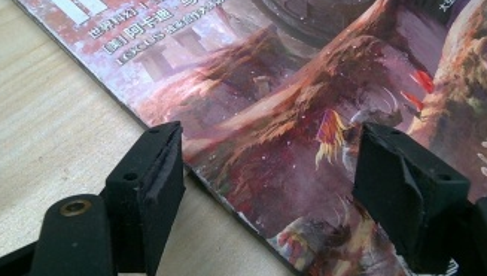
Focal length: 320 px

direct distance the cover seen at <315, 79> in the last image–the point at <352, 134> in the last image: 3.1 cm
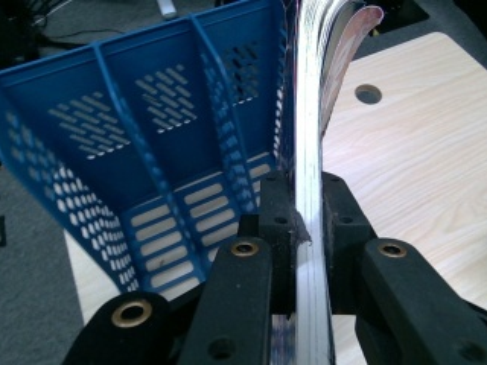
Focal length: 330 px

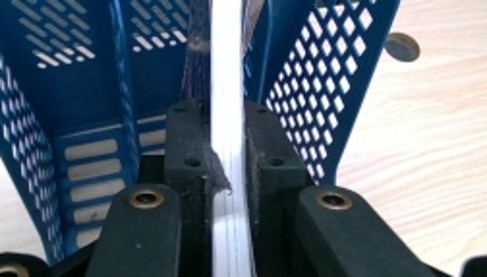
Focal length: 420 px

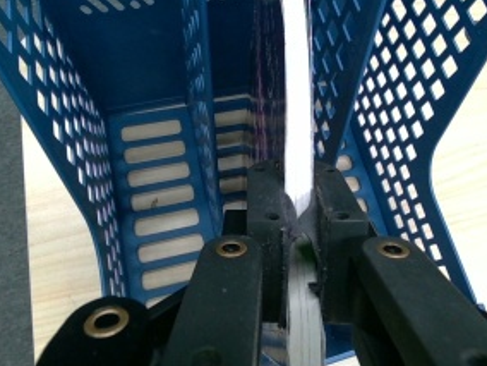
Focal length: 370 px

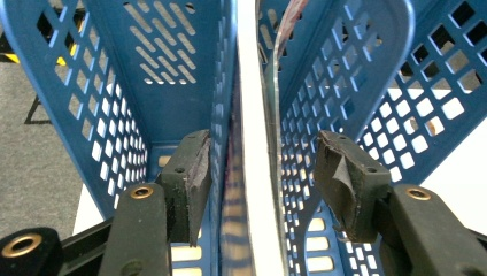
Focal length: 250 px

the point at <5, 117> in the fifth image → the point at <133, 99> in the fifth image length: 116.0 cm
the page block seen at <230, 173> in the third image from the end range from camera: 8.8 cm
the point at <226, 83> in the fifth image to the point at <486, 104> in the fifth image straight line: 16.6 cm
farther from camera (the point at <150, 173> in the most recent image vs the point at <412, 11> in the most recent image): the point at <150, 173> in the most recent image
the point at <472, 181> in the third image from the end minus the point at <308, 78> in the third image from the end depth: 14.5 cm
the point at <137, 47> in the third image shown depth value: 35.8 cm
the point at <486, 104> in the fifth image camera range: 15.8 cm
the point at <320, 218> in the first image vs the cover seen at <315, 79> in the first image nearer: the point at <320, 218> in the first image
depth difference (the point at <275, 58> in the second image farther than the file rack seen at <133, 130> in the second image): 7.8 cm
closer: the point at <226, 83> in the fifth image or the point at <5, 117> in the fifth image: the point at <226, 83> in the fifth image
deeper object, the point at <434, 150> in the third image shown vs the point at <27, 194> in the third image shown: the point at <434, 150> in the third image shown
